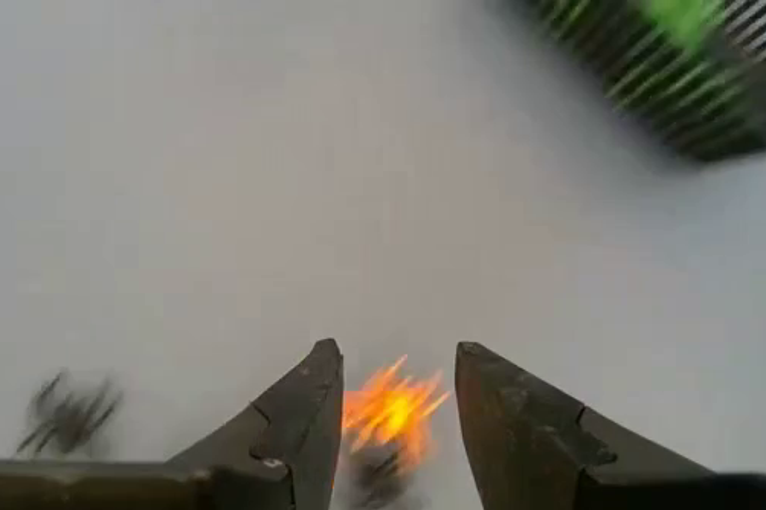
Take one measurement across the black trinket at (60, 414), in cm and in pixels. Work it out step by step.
Real size ≈ 2.5 cm
Edge pixels: (29, 405), (102, 427)
Apparent size = √((102 - 29)² + (427 - 405)²) = 76 px
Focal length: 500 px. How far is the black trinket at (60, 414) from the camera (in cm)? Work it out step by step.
Depth = focal length · real size / apparent size = 500 · 2.5 / 76 = 16.4 cm
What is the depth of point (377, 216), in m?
0.20
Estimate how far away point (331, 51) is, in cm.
20.7
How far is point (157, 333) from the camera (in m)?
0.17
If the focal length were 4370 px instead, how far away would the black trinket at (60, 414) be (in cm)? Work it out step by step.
Depth = focal length · real size / apparent size = 4370 · 2.5 / 76 = 143.8 cm
